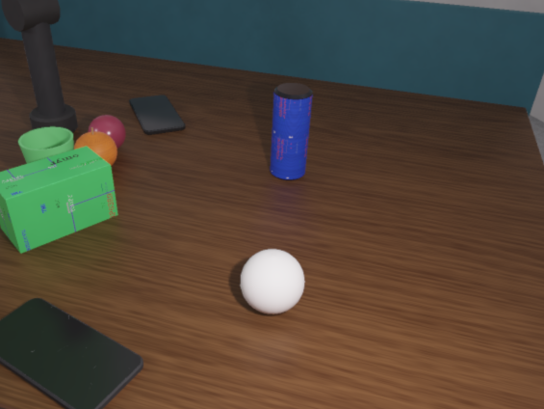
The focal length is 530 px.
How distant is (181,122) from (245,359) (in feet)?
1.70

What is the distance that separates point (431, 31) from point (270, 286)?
28.66 inches

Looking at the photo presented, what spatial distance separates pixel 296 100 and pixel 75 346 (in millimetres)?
411

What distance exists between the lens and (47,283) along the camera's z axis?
1.894 feet

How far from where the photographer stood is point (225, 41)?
114.7 cm

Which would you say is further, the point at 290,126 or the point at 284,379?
the point at 290,126

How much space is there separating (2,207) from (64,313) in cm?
16.3

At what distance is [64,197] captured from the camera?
2.046 ft

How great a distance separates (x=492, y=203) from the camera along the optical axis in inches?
29.83

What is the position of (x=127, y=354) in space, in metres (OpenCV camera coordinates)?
(-0.136, 0.141, 0.491)

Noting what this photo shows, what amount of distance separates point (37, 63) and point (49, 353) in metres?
0.50

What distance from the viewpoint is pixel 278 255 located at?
20.97 inches

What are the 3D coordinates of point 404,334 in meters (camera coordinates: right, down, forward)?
(0.136, 0.132, 0.541)

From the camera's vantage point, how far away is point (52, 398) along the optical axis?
0.45m

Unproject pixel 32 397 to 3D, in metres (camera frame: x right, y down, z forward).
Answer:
(-0.211, 0.169, 0.456)

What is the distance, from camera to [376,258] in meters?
0.64

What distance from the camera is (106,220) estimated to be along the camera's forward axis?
0.68 metres

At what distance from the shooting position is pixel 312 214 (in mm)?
713

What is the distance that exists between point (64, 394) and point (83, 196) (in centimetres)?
26.2
